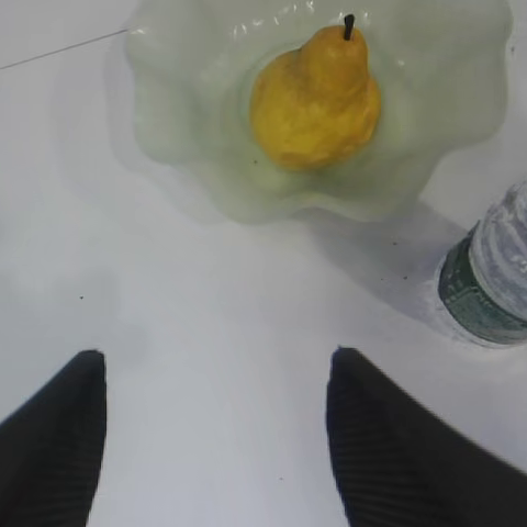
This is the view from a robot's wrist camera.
Move the jaws to point at the pear near column 315, row 99: how far each way?
[A] right by 54 mm; down by 43 mm [B] left by 54 mm; down by 43 mm [C] left by 54 mm; up by 43 mm [D] right by 54 mm; up by 43 mm

D

How far back from the lens is the plate near column 184, row 110?
[A] 348 mm [B] 225 mm

A

Align with the plate near column 184, row 110: left or right?
[A] right [B] left

B

What's the approach-axis offset to the pear near column 315, row 99 from the fingertips?
[A] 94 mm [B] 192 mm

B

Should the arm shift up or down, in the image from its camera, to be aimed at the plate near column 184, row 110?
[A] down [B] up

B

